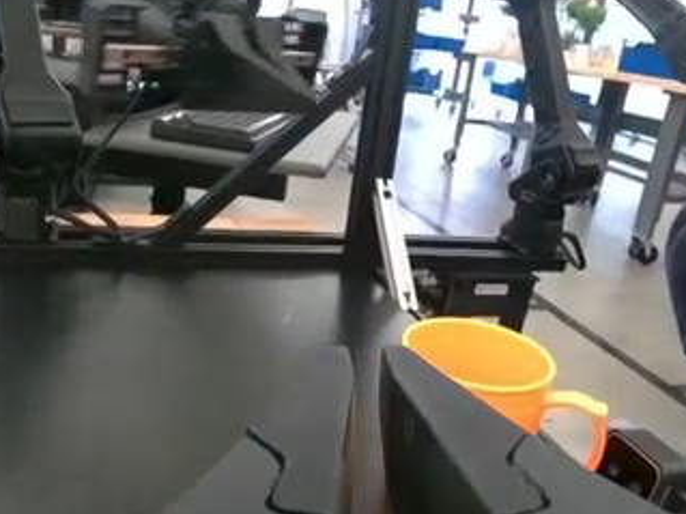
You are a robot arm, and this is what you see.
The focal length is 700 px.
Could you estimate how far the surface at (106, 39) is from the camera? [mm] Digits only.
384
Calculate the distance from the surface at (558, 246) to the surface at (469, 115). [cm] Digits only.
386.7
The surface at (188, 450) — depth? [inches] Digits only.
16.2
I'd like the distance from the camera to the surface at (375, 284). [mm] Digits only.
721
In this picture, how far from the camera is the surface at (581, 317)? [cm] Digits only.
290.4
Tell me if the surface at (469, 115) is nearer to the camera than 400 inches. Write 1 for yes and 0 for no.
1
